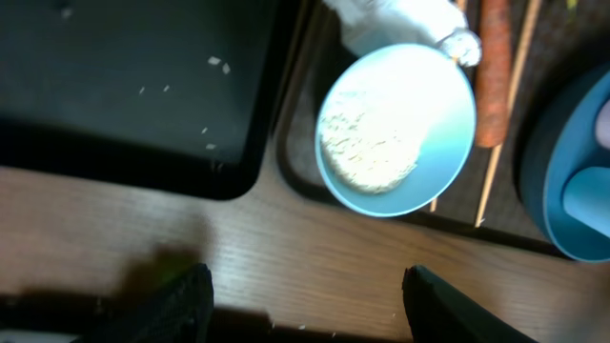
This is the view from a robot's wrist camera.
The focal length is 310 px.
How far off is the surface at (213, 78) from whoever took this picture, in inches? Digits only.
8.5
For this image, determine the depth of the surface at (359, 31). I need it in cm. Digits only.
21.3
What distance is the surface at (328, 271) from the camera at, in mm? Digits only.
292
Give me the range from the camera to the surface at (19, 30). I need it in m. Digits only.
0.183
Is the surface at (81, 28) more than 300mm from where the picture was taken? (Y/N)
N.
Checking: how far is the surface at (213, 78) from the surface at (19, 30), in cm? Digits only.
11.2
